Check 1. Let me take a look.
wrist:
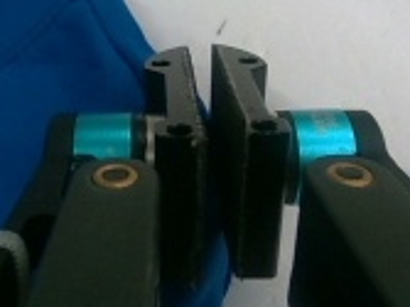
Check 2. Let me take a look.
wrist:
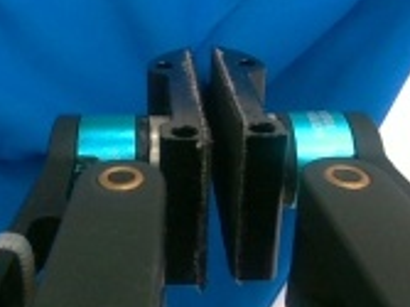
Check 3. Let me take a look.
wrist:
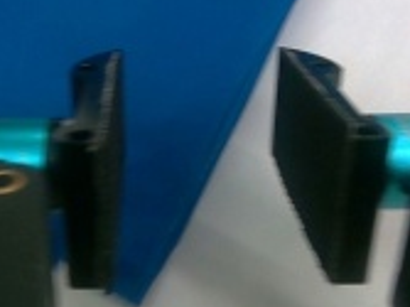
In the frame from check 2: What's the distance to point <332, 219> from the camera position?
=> 0.068 m
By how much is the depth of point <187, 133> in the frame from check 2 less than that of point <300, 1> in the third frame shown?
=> 0.073 m
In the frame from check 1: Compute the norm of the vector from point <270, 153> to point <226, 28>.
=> 0.054 m
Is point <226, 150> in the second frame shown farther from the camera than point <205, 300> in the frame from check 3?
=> no
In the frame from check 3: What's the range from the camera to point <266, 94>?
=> 0.147 m
